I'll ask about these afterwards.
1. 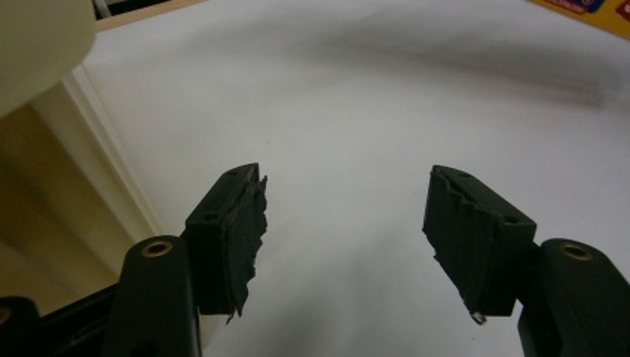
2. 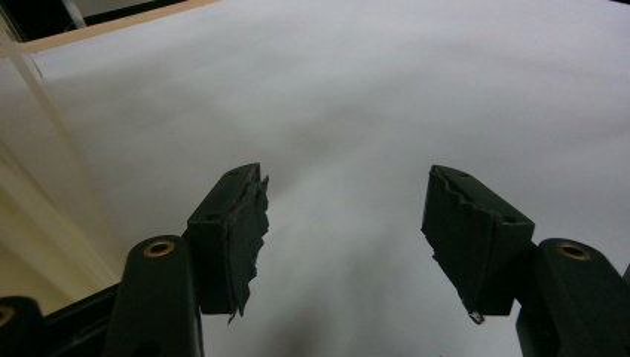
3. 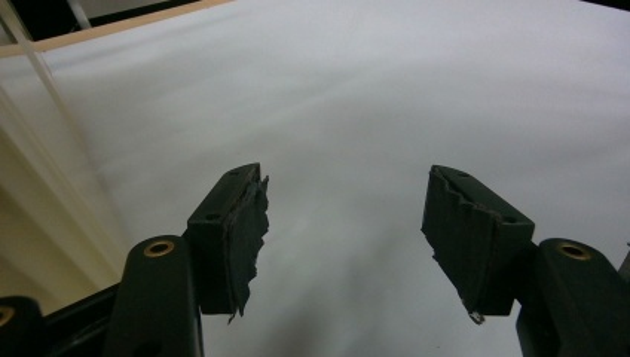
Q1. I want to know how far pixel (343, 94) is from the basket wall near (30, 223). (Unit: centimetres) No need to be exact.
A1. 26 cm

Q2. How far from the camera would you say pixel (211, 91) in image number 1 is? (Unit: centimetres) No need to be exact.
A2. 29 cm

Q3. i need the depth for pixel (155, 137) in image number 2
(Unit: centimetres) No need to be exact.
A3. 25 cm

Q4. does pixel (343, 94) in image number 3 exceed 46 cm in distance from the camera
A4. no

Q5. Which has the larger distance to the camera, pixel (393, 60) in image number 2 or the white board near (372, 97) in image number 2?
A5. pixel (393, 60) in image number 2

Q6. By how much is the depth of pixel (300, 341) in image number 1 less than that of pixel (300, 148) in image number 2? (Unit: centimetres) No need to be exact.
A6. 9 cm

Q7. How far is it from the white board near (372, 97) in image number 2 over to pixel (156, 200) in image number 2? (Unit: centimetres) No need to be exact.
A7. 19 cm

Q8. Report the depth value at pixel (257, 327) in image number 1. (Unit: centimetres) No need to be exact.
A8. 15 cm

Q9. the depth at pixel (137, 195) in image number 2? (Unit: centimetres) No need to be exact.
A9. 21 cm

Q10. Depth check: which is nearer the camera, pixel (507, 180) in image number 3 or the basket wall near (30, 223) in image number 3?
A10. the basket wall near (30, 223) in image number 3

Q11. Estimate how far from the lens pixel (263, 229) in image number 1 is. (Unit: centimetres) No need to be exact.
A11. 11 cm

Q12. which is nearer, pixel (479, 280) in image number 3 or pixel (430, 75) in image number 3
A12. pixel (479, 280) in image number 3

